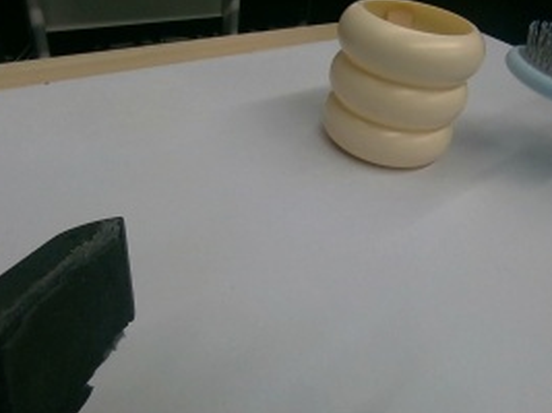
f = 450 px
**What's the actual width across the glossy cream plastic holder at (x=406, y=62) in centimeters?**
9.8 centimeters

